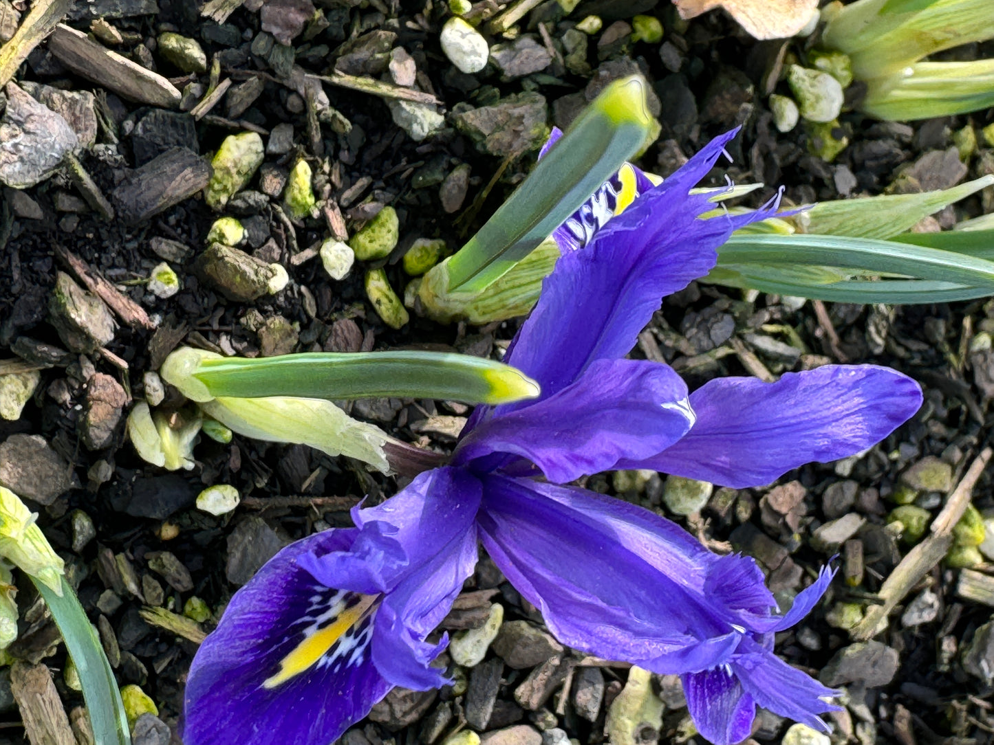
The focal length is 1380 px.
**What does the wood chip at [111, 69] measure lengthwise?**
It measures roughly 0.7in.

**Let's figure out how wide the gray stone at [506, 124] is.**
0.3in, roughly.

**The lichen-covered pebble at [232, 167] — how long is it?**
Probably 0.4in.

